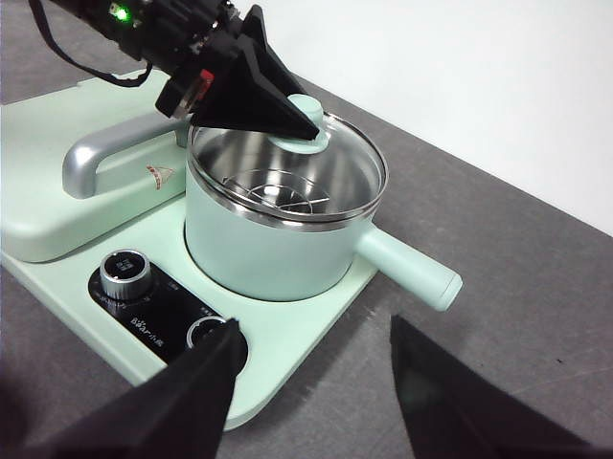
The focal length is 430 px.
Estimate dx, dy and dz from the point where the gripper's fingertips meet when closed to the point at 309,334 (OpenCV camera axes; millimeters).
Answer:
(-4, 51, 205)

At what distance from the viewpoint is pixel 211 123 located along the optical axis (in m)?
0.307

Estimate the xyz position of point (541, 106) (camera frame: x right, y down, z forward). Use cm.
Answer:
(31.6, -16.9, 60.4)

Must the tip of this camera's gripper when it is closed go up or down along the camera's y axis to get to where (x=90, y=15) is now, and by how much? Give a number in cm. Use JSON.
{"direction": "up", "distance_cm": 16.1}

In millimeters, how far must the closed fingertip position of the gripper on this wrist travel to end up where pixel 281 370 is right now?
194

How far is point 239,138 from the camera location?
1.206 ft

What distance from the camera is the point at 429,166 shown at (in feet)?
2.151

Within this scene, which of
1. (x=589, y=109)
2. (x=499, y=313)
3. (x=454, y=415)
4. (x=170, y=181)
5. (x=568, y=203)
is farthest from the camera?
(x=568, y=203)

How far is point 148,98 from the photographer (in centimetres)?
45.3

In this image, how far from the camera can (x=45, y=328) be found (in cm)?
34.3

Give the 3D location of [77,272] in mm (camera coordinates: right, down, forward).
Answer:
(-175, 33, 320)

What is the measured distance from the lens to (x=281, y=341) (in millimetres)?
318

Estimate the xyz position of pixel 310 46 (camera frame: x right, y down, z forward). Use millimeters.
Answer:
(-6, -315, 749)

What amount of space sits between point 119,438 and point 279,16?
0.796 m

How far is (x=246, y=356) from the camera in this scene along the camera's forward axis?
0.995ft

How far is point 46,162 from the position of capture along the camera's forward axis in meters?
0.347

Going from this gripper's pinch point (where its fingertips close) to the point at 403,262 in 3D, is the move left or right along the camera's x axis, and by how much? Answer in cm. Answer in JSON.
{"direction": "right", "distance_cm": 6.6}

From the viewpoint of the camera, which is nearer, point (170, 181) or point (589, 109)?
point (170, 181)

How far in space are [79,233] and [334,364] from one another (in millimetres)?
232

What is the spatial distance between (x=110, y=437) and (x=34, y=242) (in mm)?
289

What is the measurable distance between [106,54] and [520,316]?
0.692 meters

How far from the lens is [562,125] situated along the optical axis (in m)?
0.601

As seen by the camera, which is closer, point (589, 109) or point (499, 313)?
point (499, 313)

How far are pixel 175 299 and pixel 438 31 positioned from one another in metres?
0.539

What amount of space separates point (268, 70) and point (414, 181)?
0.344 m

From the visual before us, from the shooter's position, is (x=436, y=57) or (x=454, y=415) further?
(x=436, y=57)

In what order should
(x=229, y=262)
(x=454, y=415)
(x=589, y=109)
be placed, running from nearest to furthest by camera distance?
(x=454, y=415) → (x=229, y=262) → (x=589, y=109)
